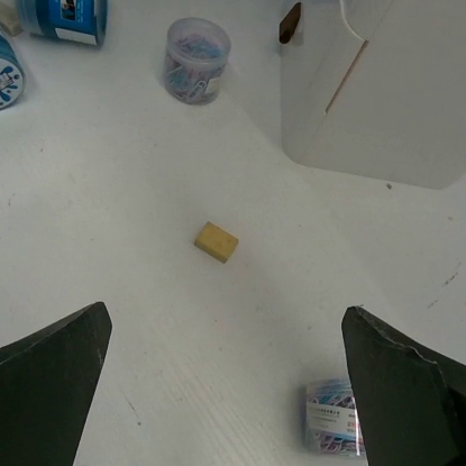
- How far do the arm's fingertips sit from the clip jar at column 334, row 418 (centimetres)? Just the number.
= 19
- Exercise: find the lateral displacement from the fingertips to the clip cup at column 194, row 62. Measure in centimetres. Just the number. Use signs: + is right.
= -4
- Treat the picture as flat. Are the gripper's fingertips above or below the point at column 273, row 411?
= above
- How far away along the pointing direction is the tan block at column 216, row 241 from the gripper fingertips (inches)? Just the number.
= 7
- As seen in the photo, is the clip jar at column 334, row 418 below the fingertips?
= yes
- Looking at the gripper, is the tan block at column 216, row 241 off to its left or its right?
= left
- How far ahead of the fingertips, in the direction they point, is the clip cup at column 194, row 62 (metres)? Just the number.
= 0.31
